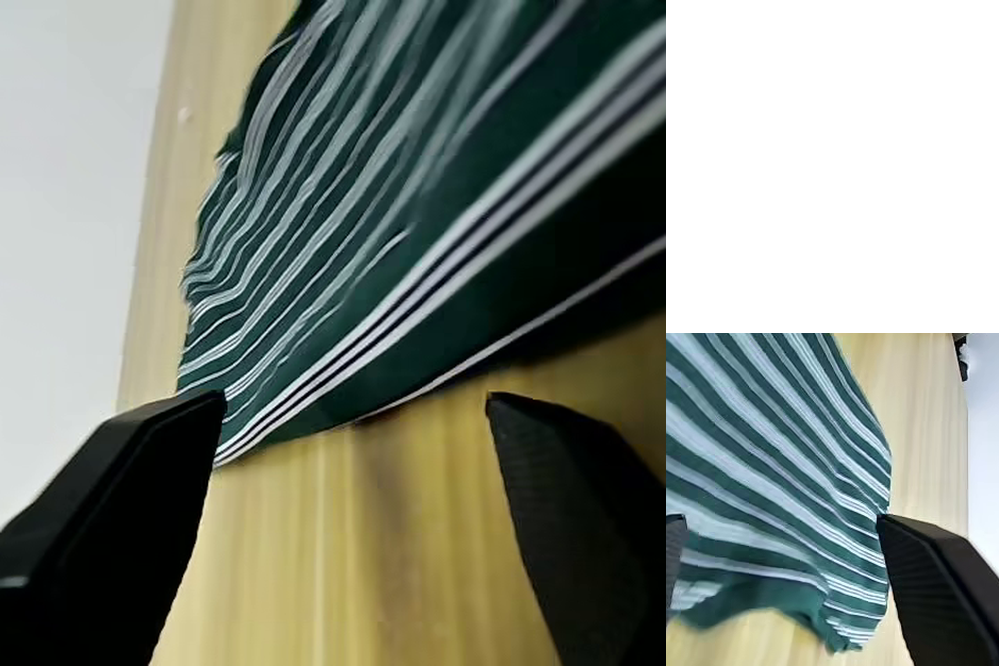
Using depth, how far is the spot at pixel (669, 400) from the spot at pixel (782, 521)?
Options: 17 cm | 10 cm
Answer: 10 cm
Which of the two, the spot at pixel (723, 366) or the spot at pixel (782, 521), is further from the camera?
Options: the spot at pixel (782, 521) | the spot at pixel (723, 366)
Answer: the spot at pixel (782, 521)
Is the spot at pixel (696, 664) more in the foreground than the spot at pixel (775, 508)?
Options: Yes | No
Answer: Yes
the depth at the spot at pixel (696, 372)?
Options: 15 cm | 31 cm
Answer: 15 cm
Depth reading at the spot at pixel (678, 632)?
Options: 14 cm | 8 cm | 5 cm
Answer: 14 cm
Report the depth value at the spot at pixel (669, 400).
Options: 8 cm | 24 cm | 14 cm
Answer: 14 cm
